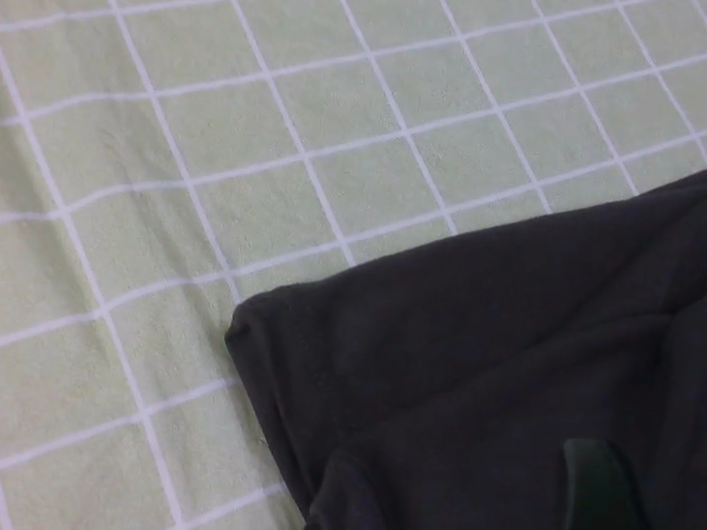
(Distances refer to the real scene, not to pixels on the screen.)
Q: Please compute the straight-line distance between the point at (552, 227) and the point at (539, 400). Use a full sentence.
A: As the crow flies, the point at (552, 227) to the point at (539, 400) is 0.077 metres.
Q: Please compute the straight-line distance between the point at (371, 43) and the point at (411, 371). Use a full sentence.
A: As the crow flies, the point at (371, 43) to the point at (411, 371) is 0.152 metres.
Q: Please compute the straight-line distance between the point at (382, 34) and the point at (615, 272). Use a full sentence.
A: As the crow flies, the point at (382, 34) to the point at (615, 272) is 0.143 metres.
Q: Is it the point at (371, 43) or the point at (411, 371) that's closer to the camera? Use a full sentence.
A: Of the two, the point at (371, 43) and the point at (411, 371), the one nearest the camera is the point at (411, 371).
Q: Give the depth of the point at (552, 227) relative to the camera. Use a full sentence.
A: The point at (552, 227) is at a depth of 0.350 metres.
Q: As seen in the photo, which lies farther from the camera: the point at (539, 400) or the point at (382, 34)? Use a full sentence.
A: Between the point at (539, 400) and the point at (382, 34), the object deeper in the scene is the point at (382, 34).
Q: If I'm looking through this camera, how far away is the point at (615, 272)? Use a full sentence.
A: The distance from the camera to the point at (615, 272) is 0.348 metres.
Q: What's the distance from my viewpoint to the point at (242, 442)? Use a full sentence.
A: From the viewpoint of this photo, the point at (242, 442) is 0.296 metres away.
